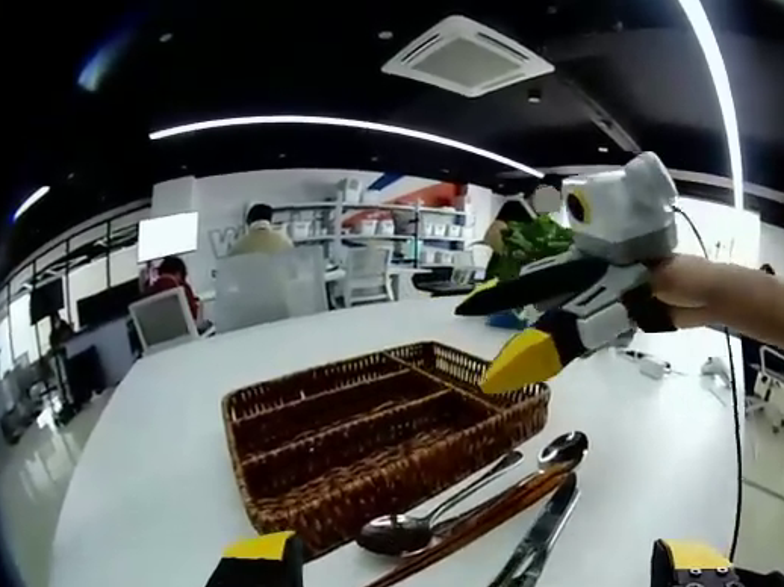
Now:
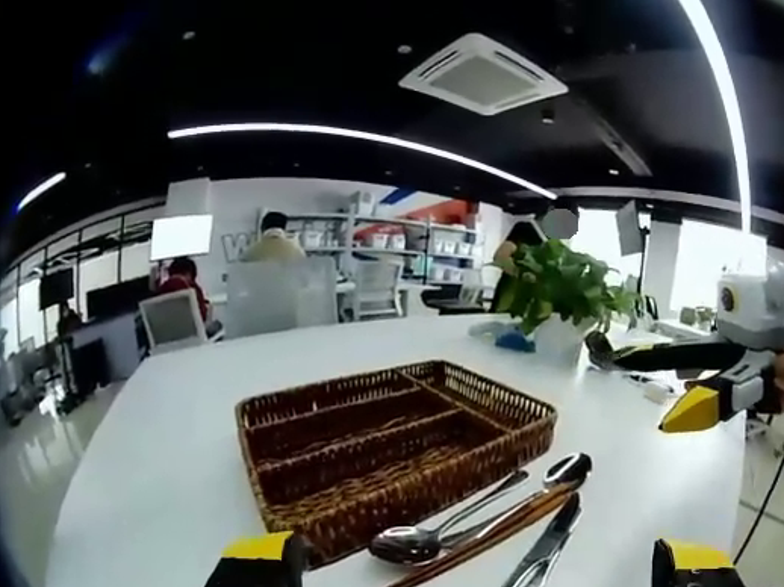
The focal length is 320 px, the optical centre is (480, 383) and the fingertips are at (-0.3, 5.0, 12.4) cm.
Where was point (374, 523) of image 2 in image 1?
[361, 513]
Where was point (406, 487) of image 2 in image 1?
[393, 474]
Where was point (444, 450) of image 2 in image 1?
[434, 433]
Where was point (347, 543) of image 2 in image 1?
[335, 535]
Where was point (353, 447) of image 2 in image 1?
[339, 433]
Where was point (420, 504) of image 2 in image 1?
[409, 491]
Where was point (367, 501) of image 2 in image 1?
[352, 490]
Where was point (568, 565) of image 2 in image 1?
[565, 551]
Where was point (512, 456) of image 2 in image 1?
[505, 436]
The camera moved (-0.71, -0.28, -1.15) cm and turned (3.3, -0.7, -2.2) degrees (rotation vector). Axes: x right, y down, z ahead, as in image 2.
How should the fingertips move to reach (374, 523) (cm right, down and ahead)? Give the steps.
Match in image 1: (361, 513)
Lens distortion: too large to triangulate
Depth by eye ≈ 21.2 cm
Right of the camera ≈ -7.9 cm
Down from the camera ≈ 10.4 cm
Offset = (right, down, depth) - fingertips = (-7.9, 10.4, 21.2) - (-0.3, 5.0, 12.4) = (-7.6, 5.4, 8.8) cm
Between the fingers? no
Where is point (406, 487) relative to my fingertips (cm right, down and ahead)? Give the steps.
Match in image 1: (393, 474)
Lens distortion: small
With the camera's turn undone = (393, 474) rotated by (-3.3, 0.7, 2.2) degrees = (392, 491)
Shift in x = 392 - 406 = -14 px
Pixels from centre = 392 - 480 = -88 px
Depth = (focal length · move right - pixels from centre · move ahead) / shift = (320 · (-0.71) - (-88) · (-1.15)) / (-14) = (-227.2 - 101.2) / (-14) = -328.4 / (-14) = 23.5 cm
Right of the camera ≈ -5.7 cm
Down from the camera ≈ 8.1 cm
Offset = (right, down, depth) - fingertips = (-5.7, 8.1, 23.5) - (-0.3, 5.0, 12.4) = (-5.4, 3.1, 11.1) cm
Between the fingers? no
